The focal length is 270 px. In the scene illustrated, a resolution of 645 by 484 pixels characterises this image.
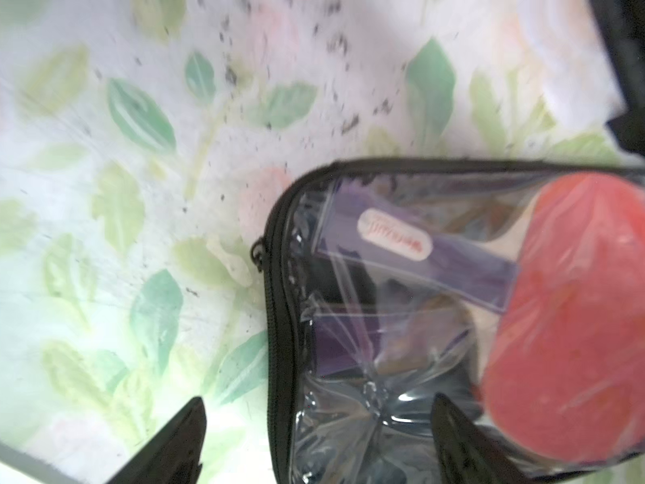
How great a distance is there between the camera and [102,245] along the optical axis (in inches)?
4.92

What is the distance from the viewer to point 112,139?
0.123 metres

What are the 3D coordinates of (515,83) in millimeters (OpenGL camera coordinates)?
(115, 88, -167)

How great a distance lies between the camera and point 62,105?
0.392 ft

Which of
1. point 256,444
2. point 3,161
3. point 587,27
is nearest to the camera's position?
point 3,161

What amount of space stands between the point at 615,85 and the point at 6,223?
34.2cm

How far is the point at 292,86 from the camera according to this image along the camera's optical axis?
0.461 ft

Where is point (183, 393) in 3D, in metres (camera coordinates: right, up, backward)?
(-0.073, -0.074, -0.137)

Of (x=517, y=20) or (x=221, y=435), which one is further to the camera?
(x=517, y=20)

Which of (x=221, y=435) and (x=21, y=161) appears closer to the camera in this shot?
(x=21, y=161)

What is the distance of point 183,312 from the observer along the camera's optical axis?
0.135 m

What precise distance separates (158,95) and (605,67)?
0.262 meters

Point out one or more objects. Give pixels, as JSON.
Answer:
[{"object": "red paddle", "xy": [480, 313]}]

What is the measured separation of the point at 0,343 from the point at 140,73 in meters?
0.133

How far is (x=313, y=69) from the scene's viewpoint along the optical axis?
0.142 m

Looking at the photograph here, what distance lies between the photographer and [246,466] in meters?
0.146

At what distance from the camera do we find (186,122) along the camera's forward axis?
12.9cm

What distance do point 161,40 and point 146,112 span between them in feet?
0.104
